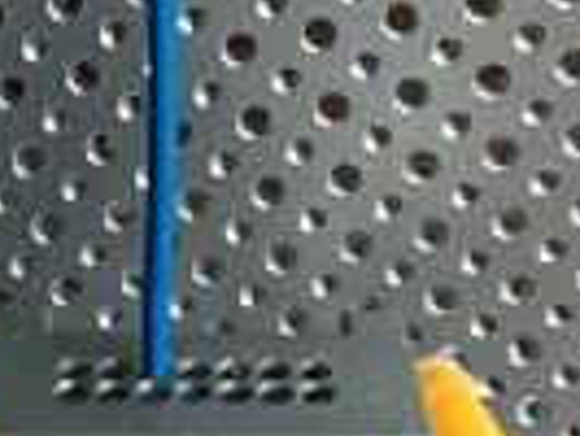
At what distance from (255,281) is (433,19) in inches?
3.36

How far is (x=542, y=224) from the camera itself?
13.77 inches

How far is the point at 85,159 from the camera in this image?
0.338 meters

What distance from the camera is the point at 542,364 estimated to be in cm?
36.9

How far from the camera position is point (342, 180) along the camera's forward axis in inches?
13.69

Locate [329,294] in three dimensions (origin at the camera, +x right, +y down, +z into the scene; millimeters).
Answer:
(11, 21, 359)

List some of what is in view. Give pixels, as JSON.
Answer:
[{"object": "connector", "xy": [189, 398]}, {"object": "cable", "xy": [163, 37]}]

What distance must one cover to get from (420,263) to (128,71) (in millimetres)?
94

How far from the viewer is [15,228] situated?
13.66 inches

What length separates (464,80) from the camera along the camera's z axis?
0.331 m

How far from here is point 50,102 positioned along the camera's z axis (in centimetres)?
33.1

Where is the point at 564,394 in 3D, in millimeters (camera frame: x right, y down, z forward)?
(76, 49, 374)

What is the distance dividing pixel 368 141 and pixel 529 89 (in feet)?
0.138

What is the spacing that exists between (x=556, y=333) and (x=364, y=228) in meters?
0.062

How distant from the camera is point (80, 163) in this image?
0.339 metres
